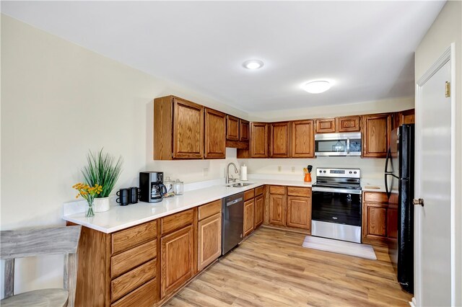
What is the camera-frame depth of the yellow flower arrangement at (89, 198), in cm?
181.0
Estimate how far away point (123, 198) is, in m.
2.209
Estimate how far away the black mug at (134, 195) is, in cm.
229.5
